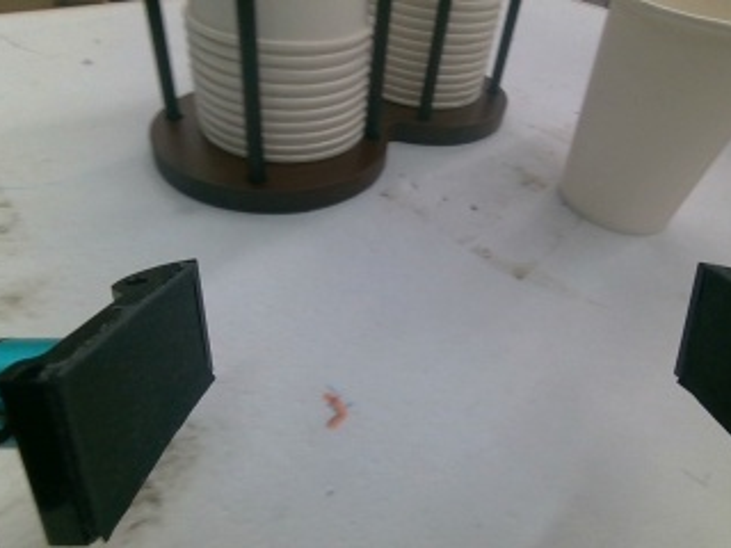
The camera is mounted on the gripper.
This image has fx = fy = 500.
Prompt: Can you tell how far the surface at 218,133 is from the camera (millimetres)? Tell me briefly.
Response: 213 mm, roughly.

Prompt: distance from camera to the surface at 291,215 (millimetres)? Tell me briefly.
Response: Depth: 205 mm.

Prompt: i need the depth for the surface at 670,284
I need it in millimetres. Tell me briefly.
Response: Roughly 195 mm from the viewpoint.

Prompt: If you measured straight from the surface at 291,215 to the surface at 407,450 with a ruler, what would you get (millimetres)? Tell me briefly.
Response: They're about 110 mm apart.

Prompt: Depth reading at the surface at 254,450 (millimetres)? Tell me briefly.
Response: Around 129 mm.

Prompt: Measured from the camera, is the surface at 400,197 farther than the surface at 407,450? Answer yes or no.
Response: yes

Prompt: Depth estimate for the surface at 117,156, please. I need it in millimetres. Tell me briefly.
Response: The surface at 117,156 sits about 226 mm away.

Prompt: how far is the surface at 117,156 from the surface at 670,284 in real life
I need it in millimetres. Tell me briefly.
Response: Roughly 243 mm in a straight line.

